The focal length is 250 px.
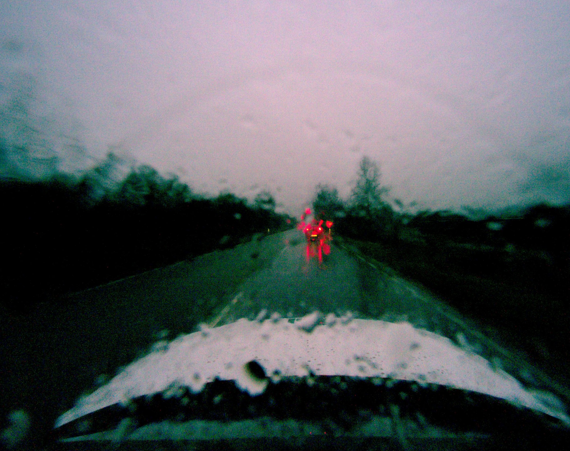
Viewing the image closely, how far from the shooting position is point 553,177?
21.5 feet

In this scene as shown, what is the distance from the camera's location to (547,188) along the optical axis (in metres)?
6.66

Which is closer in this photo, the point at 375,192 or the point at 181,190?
the point at 181,190

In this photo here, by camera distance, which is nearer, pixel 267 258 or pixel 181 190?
pixel 267 258

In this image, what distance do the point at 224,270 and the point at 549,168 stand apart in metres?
10.4

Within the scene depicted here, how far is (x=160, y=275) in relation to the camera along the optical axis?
8246 millimetres

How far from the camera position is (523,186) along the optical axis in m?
7.25

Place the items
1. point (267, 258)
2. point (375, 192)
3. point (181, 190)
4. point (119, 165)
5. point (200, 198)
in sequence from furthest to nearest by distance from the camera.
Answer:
point (375, 192) > point (200, 198) > point (181, 190) > point (119, 165) > point (267, 258)

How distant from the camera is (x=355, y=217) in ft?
126

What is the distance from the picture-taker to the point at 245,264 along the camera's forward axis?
1016cm

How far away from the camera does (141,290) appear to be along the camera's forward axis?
6309 millimetres

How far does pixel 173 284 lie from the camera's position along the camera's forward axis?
6.85 m

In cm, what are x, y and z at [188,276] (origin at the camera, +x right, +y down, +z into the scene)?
(-286, 151, 786)

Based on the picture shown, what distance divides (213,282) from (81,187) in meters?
10.1

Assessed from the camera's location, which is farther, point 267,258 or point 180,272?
point 267,258

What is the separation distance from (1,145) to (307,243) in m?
18.2

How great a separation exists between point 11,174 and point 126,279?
679 centimetres

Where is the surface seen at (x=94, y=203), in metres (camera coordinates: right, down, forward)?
(-9.39, -1.11, 13.37)

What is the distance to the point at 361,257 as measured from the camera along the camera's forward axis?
445 inches

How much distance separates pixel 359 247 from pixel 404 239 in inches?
217

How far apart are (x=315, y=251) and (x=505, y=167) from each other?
16.5 meters

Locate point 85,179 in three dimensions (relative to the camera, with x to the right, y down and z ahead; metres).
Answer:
(-11.82, -2.70, 16.04)

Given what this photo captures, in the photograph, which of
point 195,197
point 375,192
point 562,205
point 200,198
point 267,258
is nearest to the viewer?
point 562,205
